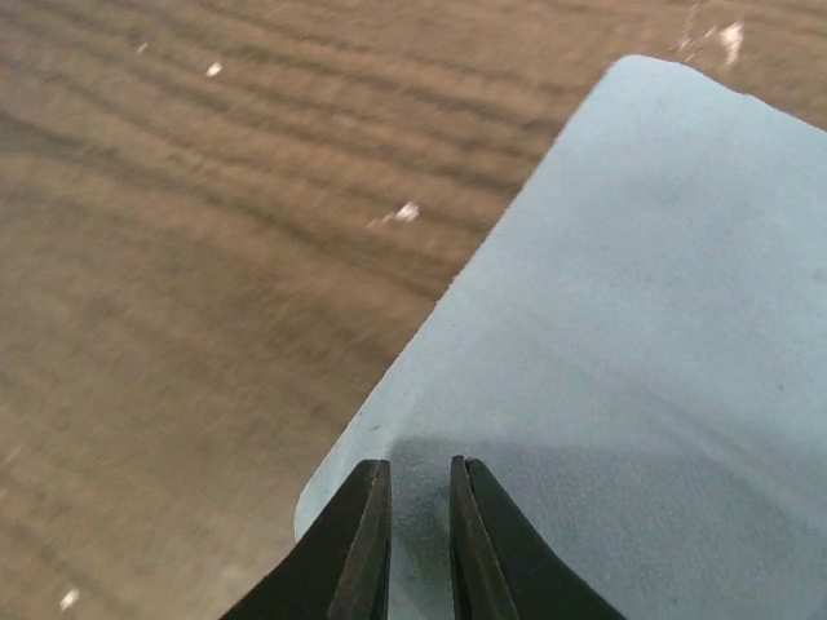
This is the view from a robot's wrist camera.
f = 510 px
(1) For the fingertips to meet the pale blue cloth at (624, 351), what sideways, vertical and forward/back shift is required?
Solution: Right by 40 millimetres, then up by 22 millimetres, then forward by 15 millimetres.
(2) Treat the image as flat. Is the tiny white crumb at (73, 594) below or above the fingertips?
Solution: Below.
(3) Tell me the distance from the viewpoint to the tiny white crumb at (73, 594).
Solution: 104 millimetres.
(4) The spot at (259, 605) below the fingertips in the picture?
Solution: Yes.
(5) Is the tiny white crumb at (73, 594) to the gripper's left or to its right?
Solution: Left.
